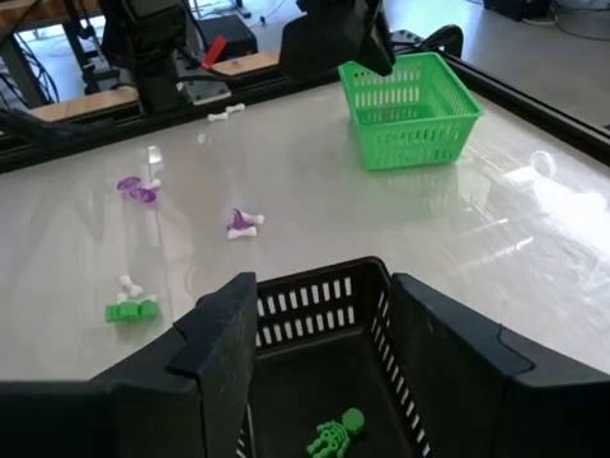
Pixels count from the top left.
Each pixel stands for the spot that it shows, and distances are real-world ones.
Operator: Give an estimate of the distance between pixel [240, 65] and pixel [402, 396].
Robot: Roughly 54 centimetres.
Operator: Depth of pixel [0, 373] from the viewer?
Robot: Approximately 27 centimetres.
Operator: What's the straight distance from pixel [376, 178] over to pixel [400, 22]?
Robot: About 338 centimetres, straight-line.
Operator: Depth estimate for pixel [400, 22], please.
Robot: I'd say 330 centimetres.
